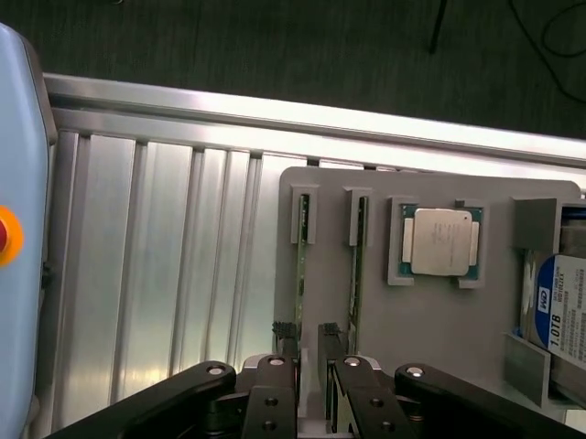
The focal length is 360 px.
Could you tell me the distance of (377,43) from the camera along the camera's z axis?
108.1 cm

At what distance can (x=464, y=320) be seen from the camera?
0.809 ft

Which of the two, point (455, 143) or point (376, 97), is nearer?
point (455, 143)

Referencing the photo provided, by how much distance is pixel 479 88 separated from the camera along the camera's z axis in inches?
43.11

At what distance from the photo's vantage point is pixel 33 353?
214 mm

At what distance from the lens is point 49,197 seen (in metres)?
0.245

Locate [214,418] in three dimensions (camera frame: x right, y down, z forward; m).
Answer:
(-0.021, 0.052, 0.095)

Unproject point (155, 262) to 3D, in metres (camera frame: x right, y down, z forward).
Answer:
(-0.094, 0.027, 0.248)

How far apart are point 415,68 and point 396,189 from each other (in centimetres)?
100.1

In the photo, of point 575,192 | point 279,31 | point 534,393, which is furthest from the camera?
point 279,31

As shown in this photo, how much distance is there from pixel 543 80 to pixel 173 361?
132.7 cm

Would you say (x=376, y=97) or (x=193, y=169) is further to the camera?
(x=376, y=97)

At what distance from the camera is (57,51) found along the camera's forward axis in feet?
3.460

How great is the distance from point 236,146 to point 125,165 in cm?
7.7

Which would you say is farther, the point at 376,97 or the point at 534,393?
the point at 376,97

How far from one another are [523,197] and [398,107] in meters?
0.918

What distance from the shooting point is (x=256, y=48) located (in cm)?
107.0

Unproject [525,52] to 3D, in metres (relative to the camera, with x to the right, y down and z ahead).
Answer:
(0.719, -0.530, 1.101)

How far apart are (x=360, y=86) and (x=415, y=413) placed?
1102 mm

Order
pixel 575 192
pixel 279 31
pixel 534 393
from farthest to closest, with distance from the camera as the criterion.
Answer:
pixel 279 31, pixel 575 192, pixel 534 393

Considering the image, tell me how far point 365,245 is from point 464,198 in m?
0.083

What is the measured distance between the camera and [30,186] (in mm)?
205

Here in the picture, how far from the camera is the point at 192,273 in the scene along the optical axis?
0.817ft
